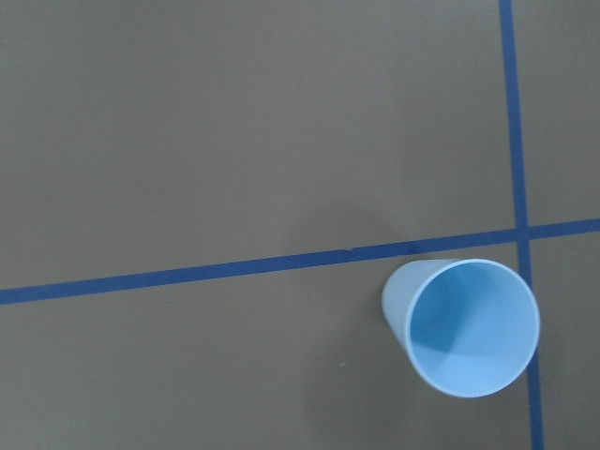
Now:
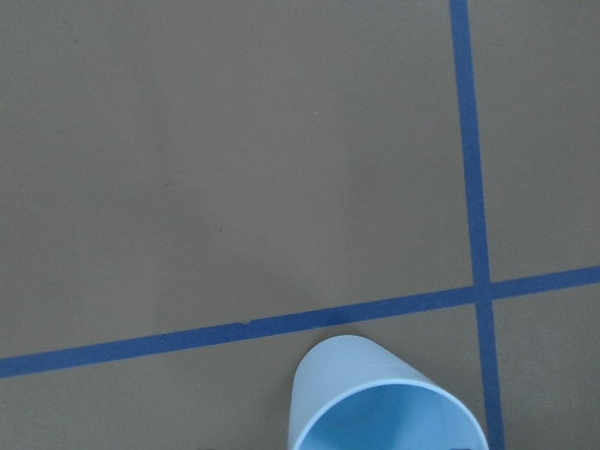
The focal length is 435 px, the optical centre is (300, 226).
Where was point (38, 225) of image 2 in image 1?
[205, 172]
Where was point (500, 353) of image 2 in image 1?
[534, 281]
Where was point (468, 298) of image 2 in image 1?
[511, 238]
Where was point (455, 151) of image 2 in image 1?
[502, 127]
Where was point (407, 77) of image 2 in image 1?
[468, 72]
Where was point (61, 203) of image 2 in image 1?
[221, 157]
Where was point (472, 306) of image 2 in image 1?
[515, 243]
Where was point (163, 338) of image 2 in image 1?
[289, 259]
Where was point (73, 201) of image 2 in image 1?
[230, 155]
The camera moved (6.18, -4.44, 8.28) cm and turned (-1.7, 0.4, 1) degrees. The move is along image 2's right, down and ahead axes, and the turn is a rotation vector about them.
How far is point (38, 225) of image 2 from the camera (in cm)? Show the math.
Match in image 1: (205, 172)
Lens distortion: small
Without the rotation = (205, 172) rotated by (1.7, -0.4, -1) degrees = (200, 160)
Disparity in x = 200 − 38 = 162 px
Pixels from centre = 200 − 300 = -100 px
Depth = (focal length × move right − pixels from centre × move ahead) / disparity = (435 × 6.18 − (-100) × 8.28) / 162 = (2688.3 − (-828)) / 162 = 3516.3 / 162 = 21.7 cm
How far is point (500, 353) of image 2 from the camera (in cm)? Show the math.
Match in image 1: (534, 281)
Lens distortion: small
Without the rotation = (534, 281) rotated by (1.7, -0.4, -1) degrees = (530, 264)
Disparity in y = 264 − 353 = -89 px
Pixels from centre = 264 − 226 = 38 px
Depth = (focal length × move down − pixels from centre × move ahead) / disparity = (435 × (-4.44) − 38 × 8.28) / (-89) = (-1931.4 − 314.64) / (-89) = -2246.04 / (-89) = 25.2 cm
